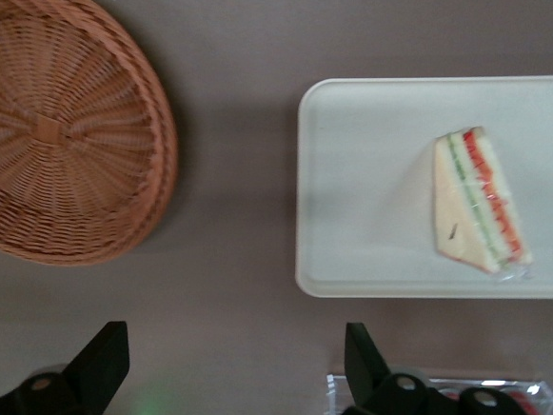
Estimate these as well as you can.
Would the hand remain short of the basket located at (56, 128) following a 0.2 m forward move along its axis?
yes

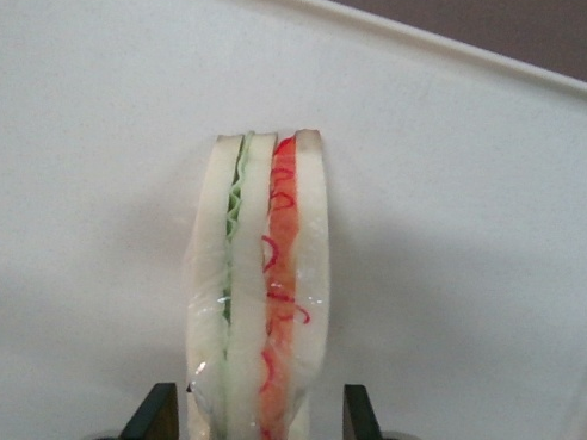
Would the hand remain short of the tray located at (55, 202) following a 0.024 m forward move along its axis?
yes

